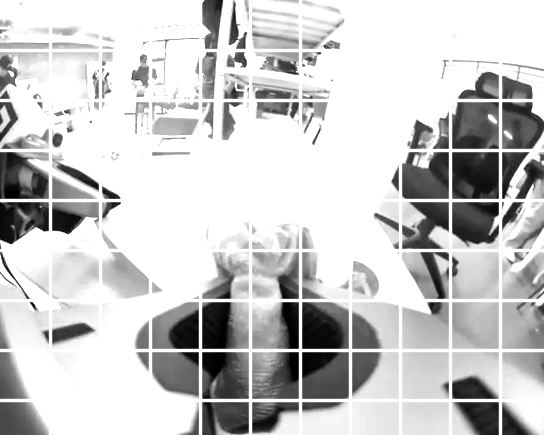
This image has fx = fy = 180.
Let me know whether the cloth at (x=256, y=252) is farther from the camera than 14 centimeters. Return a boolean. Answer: false
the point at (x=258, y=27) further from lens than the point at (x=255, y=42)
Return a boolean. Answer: false
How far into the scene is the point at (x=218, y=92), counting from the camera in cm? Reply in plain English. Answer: Seen from the camera, the point at (x=218, y=92) lies at a depth of 56.8 centimeters.
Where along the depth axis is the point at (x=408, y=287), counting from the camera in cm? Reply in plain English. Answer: The scene depth at the point at (x=408, y=287) is 22.3 centimeters.
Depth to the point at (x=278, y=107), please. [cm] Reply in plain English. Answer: By my estimate, the point at (x=278, y=107) is 242.9 centimeters from the camera.
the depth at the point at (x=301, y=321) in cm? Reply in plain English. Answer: The point at (x=301, y=321) lies at roughly 8.9 centimeters from the camera.
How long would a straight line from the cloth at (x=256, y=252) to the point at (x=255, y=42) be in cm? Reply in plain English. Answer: The segment joining the cloth at (x=256, y=252) and the point at (x=255, y=42) has a length of 190.0 centimeters.
